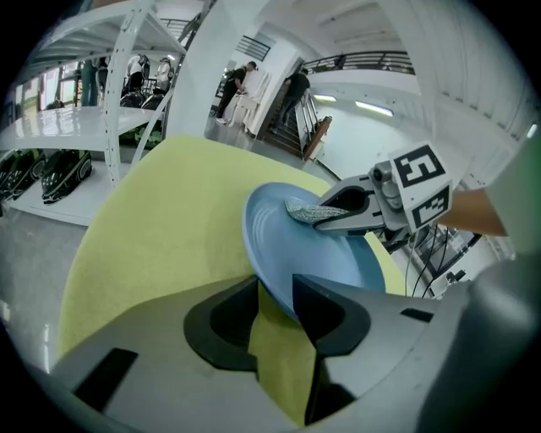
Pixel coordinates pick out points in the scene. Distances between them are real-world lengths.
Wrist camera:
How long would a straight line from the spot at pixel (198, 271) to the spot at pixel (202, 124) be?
39.9 in.
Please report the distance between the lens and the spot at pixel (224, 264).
4.6 in.
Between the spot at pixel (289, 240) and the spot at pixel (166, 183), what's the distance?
7.4 in.
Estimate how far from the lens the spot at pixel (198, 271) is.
3.9 in.
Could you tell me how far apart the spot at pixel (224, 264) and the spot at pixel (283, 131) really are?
145.4 in.
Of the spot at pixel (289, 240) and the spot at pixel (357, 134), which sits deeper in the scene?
The spot at pixel (357, 134).
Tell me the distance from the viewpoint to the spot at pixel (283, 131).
118.9 in.
